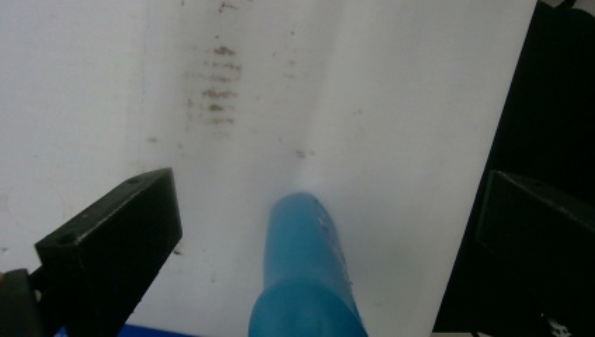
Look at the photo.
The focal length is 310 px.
<question>Depth estimate for the bottle at [302, 274], please.</question>
<answer>131 millimeters.</answer>
<question>Camera-to-spot at [291, 201] range?</question>
<answer>253 millimeters.</answer>
<question>How far away does the spot at [331, 200] sit from the point where this was shot?</question>
<answer>272 millimeters.</answer>
<question>Please estimate how far the spot at [354, 162] lies from the bottle at [302, 274].</question>
<answer>151 millimeters.</answer>
<question>which one is more distant the spot at [354, 162] or the spot at [299, 240]</question>
<answer>The spot at [354, 162].</answer>
